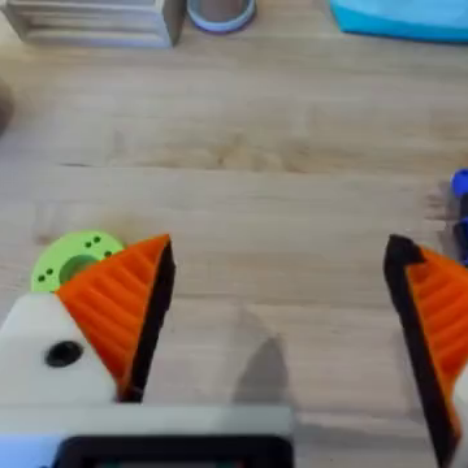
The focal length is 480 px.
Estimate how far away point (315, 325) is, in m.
0.42
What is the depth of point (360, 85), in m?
0.52
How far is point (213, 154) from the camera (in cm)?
49.2
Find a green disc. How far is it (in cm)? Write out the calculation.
Location: (81, 247)
Endpoints: (31, 280), (105, 234)
Apparent size = √((105 - 31)² + (280 - 234)²) = 87 px
Actual size ≈ 7.5 cm
Distance from the camera = focal length · actual size / apparent size = 480 · 7.5 / 87 = 41.4 cm
